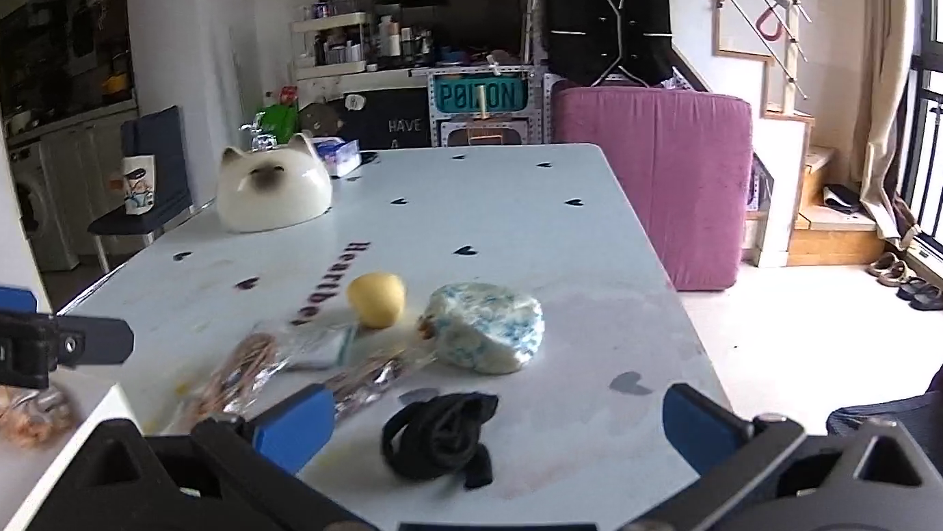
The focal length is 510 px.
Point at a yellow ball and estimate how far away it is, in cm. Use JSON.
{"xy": [376, 299], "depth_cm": 41.8}
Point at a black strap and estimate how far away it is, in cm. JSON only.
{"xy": [444, 438], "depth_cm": 27.2}
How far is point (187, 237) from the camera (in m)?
0.643
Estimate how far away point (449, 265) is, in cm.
53.7
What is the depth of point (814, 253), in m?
2.045
